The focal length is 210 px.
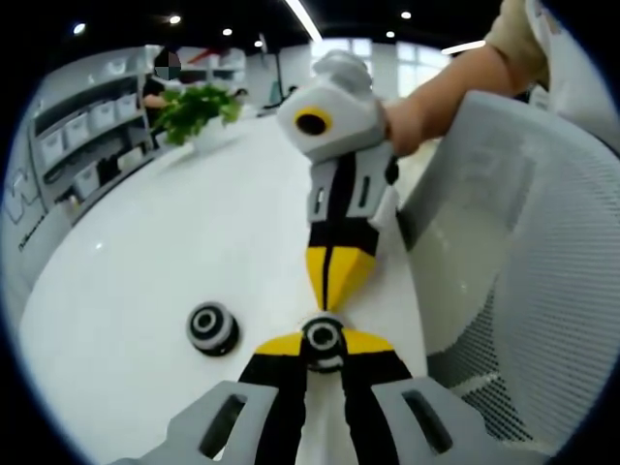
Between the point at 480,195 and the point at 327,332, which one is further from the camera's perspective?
the point at 480,195

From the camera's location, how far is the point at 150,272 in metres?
0.196

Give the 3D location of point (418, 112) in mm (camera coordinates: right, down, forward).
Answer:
(106, -132, 170)

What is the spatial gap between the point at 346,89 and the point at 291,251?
0.521 ft

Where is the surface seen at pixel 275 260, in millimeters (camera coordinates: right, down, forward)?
(-42, 23, 204)

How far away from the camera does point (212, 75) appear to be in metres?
2.158

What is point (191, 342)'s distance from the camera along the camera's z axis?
0.386 ft

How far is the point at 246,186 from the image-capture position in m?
0.350

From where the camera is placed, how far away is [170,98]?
0.495 meters

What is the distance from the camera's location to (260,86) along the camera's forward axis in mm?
3497

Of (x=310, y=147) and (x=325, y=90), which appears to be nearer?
(x=325, y=90)

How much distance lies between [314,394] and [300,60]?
17.295ft

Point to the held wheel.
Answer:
(323, 340)

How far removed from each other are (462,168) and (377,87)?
4859mm

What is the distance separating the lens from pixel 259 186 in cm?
34.4

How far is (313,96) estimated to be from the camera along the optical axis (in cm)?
11.4

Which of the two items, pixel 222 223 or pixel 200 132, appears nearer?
pixel 222 223

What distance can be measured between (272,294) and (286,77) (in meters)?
5.076
